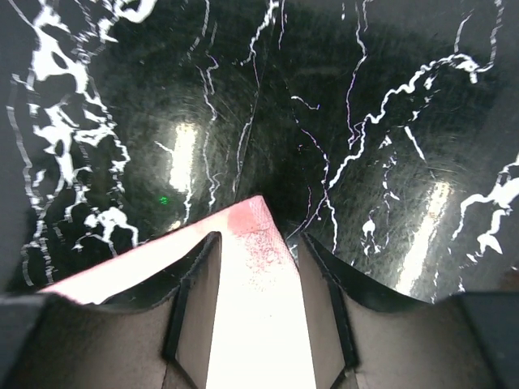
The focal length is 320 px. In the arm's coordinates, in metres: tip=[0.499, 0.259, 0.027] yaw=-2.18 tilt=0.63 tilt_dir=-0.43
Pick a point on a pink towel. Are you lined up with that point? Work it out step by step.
Pink towel: at (260, 348)
Going straight down, the gripper lands at: (262, 229)
Gap right in the picture ≈ -0.003 m
Gap up in the picture ≈ -0.075 m
Picture right, in the arm's axes = (cos(yaw), sin(yaw)) = (cos(-2.18), sin(-2.18)) = (-0.572, -0.820)
Picture up, in the arm's axes = (-sin(yaw), cos(yaw)) = (0.820, -0.572)
Move = gap right × picture right + gap up × picture up = -0.003 × (-0.572, -0.820) + (-0.075) × (0.820, -0.572) = (-0.060, 0.045) m
Target = tip + move = (0.499, 0.259) + (-0.060, 0.045) = (0.439, 0.304) m
Length of the move = √((-0.060)² + 0.045²) = 0.075 m
Lined up (within 0.02 m)? 0.075 ≥ 0.02, so no
